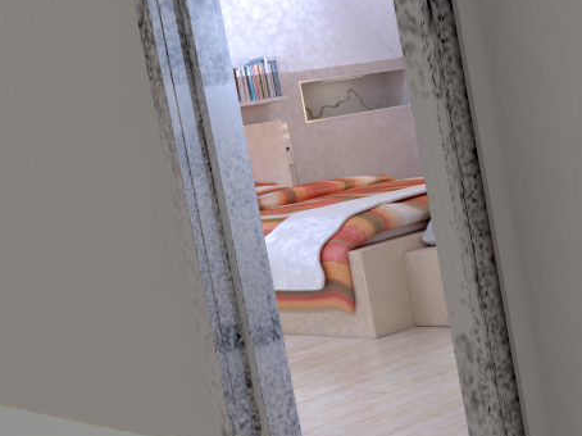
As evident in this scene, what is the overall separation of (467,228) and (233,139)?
2.98ft

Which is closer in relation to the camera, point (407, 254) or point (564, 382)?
point (564, 382)

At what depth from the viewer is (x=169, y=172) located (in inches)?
114

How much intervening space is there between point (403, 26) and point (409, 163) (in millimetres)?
6586

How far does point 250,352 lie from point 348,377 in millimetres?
1048

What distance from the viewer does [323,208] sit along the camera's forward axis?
5057 millimetres

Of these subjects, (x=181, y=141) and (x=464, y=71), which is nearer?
(x=464, y=71)

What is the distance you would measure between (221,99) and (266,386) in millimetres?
739

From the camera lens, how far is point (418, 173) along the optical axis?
28.5ft

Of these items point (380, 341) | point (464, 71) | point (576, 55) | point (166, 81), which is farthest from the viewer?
point (380, 341)

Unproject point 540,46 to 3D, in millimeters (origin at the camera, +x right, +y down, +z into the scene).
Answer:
(457, -314, 2064)

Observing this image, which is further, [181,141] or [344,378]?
[344,378]

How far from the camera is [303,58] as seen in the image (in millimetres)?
8132

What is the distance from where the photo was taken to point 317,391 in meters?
3.77

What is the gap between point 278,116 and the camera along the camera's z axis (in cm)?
798

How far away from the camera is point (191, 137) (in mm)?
2872

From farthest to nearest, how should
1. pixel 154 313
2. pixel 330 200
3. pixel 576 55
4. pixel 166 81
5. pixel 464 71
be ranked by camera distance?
pixel 330 200
pixel 154 313
pixel 166 81
pixel 464 71
pixel 576 55

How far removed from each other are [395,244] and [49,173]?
56.4 inches

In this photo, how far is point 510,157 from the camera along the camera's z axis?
2.17 meters

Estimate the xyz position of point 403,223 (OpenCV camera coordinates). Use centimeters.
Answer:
(47, 2, 473)

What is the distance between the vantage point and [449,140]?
208cm

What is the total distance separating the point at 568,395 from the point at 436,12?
0.78 meters

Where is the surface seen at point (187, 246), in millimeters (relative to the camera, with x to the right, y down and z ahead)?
(-259, 73, 2896)
